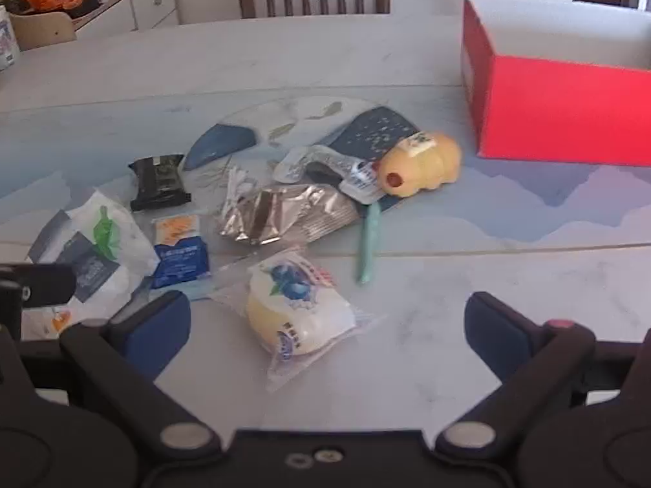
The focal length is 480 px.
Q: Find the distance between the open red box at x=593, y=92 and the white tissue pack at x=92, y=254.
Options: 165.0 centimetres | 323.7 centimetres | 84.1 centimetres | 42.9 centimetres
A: 42.9 centimetres
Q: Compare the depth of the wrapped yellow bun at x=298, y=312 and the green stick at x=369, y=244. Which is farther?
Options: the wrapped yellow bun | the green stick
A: the green stick
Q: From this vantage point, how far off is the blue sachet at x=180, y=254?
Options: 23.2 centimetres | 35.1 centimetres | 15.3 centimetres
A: 35.1 centimetres
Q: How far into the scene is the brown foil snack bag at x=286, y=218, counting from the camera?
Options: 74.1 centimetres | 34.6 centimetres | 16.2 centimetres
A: 34.6 centimetres
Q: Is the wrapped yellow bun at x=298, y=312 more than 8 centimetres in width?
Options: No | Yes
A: No
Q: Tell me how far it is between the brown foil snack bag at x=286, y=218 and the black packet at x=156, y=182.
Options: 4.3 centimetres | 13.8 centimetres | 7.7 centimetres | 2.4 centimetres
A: 13.8 centimetres
